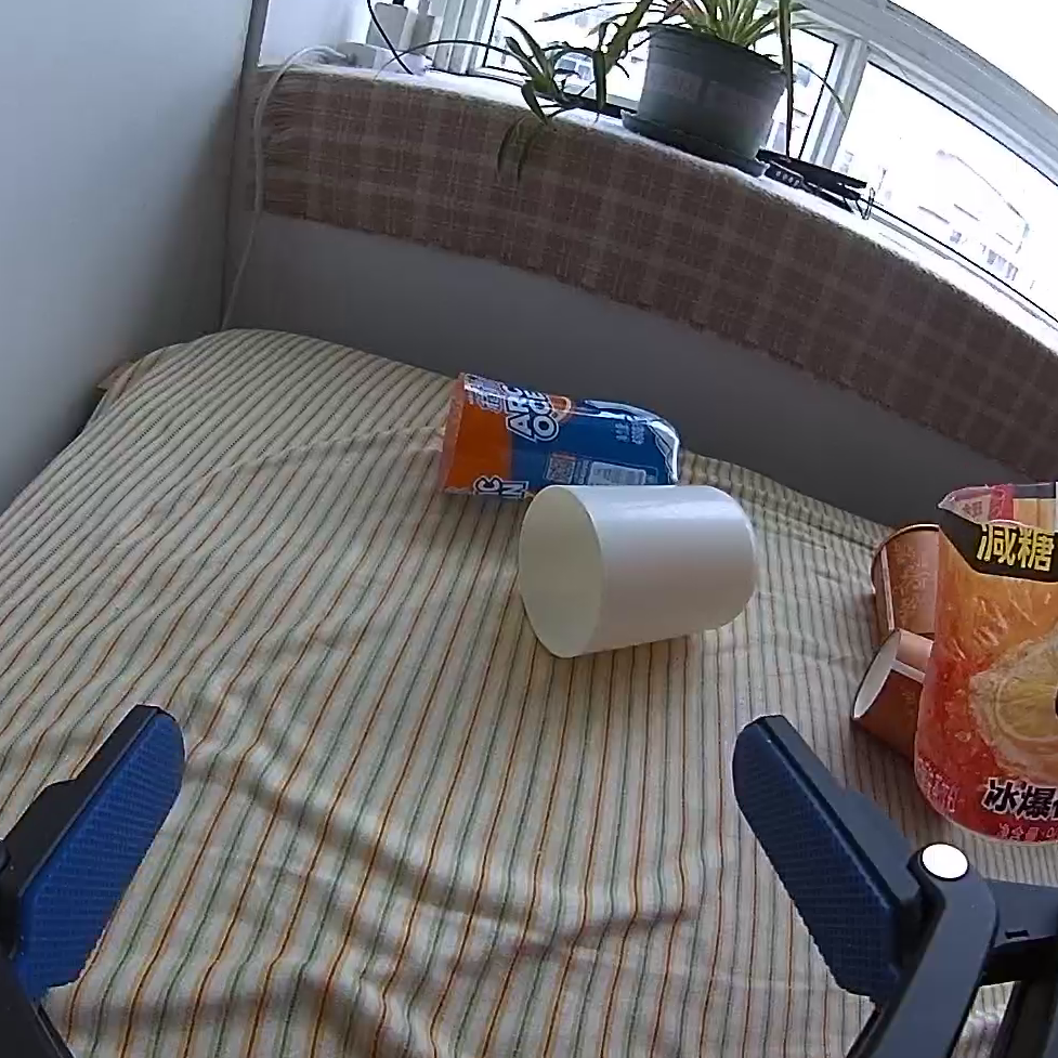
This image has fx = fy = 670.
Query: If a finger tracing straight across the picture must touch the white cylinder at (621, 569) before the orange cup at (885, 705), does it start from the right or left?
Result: left
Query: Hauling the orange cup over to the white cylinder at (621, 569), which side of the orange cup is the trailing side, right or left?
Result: right
